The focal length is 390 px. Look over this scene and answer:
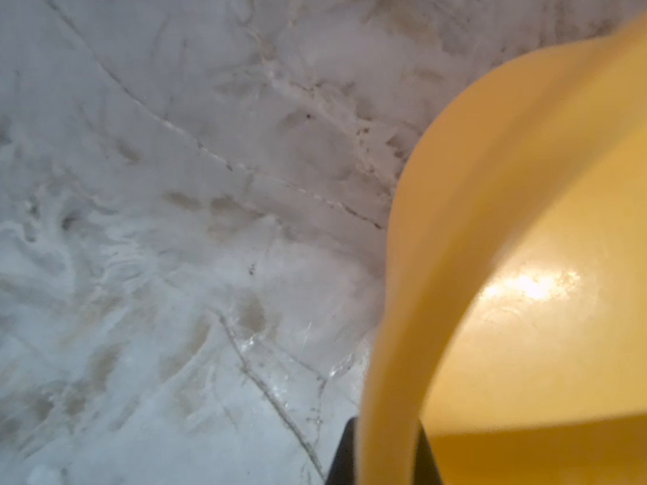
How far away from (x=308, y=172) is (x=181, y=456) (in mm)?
107

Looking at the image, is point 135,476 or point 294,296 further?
point 135,476

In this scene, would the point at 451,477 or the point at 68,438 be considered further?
the point at 68,438

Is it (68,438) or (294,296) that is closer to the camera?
(294,296)

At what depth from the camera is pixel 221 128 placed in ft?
0.368

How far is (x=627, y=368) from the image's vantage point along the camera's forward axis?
0.400 feet

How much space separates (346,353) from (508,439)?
64 mm

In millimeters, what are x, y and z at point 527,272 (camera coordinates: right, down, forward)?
(62, 9, 110)

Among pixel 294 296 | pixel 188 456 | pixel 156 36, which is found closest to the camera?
pixel 156 36

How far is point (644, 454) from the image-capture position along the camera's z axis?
130 millimetres

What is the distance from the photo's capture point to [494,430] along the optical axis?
132 millimetres

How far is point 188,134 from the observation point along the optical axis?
0.373ft

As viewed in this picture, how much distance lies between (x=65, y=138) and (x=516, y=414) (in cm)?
16.0

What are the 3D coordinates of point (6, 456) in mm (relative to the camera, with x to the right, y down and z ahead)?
(-106, 68, 157)

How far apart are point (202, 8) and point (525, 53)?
0.086 m

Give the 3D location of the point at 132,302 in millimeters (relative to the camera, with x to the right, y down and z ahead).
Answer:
(-57, 17, 133)

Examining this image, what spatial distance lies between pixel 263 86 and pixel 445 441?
0.399 feet

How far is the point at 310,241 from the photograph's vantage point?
121 mm

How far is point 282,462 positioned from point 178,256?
80 millimetres

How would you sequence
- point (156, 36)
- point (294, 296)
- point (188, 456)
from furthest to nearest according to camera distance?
point (188, 456) > point (294, 296) > point (156, 36)

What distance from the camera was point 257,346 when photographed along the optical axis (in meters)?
0.135

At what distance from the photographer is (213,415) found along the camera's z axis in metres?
0.145

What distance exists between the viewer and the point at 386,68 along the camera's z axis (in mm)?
102
